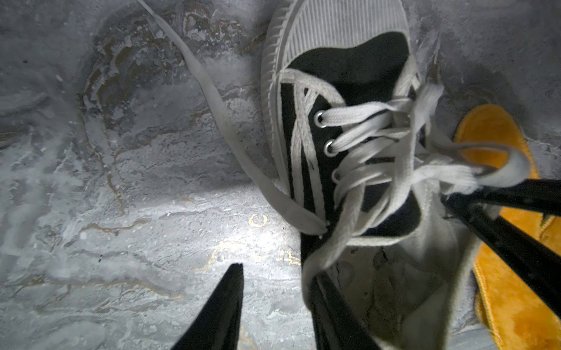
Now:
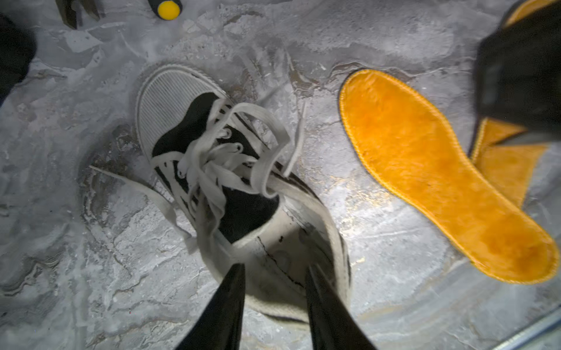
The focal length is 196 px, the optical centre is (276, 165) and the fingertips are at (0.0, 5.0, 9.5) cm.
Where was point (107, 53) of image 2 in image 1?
out of view
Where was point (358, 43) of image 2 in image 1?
[502, 75]
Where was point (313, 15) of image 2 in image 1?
[481, 15]
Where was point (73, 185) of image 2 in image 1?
[85, 42]
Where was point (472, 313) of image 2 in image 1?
out of view
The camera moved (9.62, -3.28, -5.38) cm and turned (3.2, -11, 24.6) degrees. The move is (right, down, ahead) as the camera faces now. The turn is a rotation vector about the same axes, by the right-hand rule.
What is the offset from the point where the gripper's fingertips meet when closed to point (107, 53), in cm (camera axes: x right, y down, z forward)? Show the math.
Match in image 1: out of view, so can't triangulate
Depth ≈ 19.2 cm
Right of the camera ≈ -16.5 cm
Down from the camera ≈ -10.3 cm
From the fingertips = (right, down, depth) − fingertips = (-16.5, -10.3, 19.2) − (0.0, 5.0, 9.5) = (-16.5, -15.3, 9.7) cm
Is that point where the fingertips would close? no
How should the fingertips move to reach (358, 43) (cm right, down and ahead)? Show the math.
Match in image 1: (502, 75)
Lens distortion: small
Without the rotation = (502, 75) rotated by (-3.2, 11, -24.6) degrees = (523, -46)
Shift in x = 523 − 358 = 165 px
Pixels from centre = 523 − 276 = 247 px
Depth = (focal length × move right − pixels from centre × move ahead) ÷ shift = (196 × 9.62 − 247 × (-5.38)) ÷ 165 = (1885.52 − (-1328.86)) ÷ 165 = 3214.38 ÷ 165 = 19.5 cm
Right of the camera ≈ 8.2 cm
Down from the camera ≈ -11.4 cm
From the fingertips = (right, down, depth) − fingertips = (8.2, -11.4, 19.5) − (0.0, 5.0, 9.5) = (8.2, -16.4, 10.0) cm
Is that point where the fingertips would close? no
